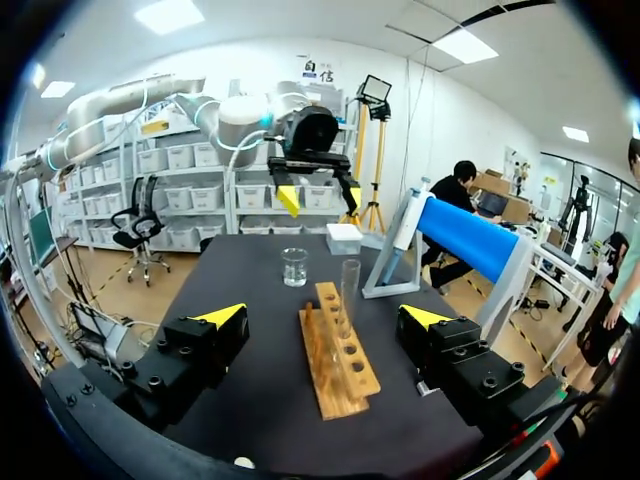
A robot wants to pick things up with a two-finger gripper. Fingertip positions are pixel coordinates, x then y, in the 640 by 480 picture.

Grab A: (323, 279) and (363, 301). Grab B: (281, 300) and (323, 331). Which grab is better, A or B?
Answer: A

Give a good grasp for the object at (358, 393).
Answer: [[336, 275], [372, 289]]

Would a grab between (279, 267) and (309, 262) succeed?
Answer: Yes

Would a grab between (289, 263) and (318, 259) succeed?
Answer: No

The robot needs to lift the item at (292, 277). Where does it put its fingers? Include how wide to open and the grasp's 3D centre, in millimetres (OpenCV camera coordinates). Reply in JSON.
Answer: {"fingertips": [[278, 265], [311, 265]], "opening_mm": 84, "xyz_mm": [-74, 80, 526]}

